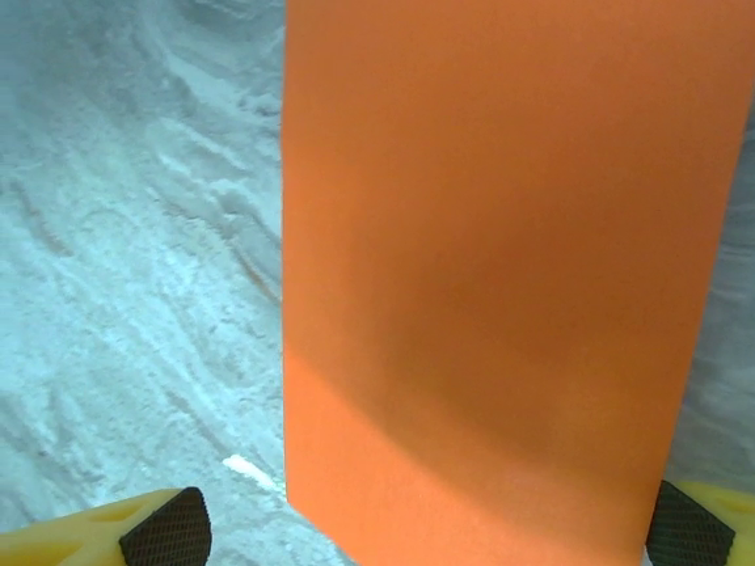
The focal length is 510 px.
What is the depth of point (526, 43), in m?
0.092
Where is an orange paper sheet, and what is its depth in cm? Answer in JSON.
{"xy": [507, 170], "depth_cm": 9.8}
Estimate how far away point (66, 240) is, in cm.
17.1
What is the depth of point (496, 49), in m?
0.094
